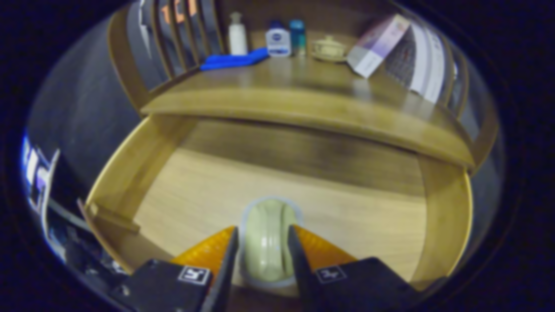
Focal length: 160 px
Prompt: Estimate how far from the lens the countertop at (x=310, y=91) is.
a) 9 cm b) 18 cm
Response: b) 18 cm

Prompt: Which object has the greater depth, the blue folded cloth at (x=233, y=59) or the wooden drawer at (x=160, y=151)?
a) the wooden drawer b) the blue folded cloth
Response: b) the blue folded cloth

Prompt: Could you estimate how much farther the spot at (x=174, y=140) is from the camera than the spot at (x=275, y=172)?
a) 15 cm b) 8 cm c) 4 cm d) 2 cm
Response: c) 4 cm

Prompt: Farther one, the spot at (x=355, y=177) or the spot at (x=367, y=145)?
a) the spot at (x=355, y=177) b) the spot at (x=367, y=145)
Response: b) the spot at (x=367, y=145)

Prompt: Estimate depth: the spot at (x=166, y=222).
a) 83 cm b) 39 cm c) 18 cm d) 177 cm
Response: c) 18 cm

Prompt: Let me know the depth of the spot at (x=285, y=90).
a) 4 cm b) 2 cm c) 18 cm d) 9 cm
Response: c) 18 cm

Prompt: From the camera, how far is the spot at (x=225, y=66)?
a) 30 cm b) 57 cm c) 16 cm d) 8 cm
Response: a) 30 cm

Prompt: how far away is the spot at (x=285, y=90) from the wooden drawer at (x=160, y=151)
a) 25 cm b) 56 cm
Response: a) 25 cm

